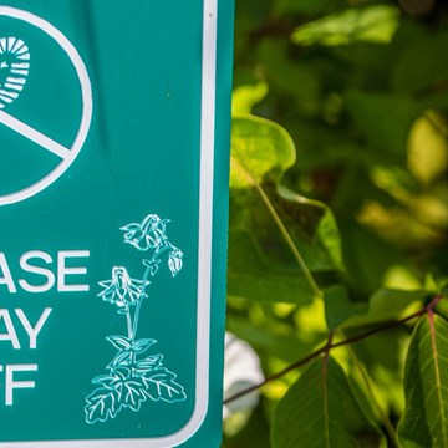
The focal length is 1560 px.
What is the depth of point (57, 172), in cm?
65.5
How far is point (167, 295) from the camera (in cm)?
66.4
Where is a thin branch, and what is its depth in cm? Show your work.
Position in the image: (334, 346)
Edge pixels: (224, 401), (441, 299)
Span in the image = √((441 - 224)² + (401 - 299)²) = 240 px
True span ≈ 10.9 cm
Distance from the camera = focal length · true span / span in the image = 1560 · 10.9 / 240 = 70.8 cm
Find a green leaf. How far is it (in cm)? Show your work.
Position in the image: (273, 219)
Edge pixels: (250, 117), (293, 301)
Span in the image = √((293 - 250)² + (301 - 117)²) = 189 px
True span ≈ 9.0 cm
Distance from the camera = focal length · true span / span in the image = 1560 · 9.0 / 189 = 74.3 cm
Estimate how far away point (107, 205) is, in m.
0.659
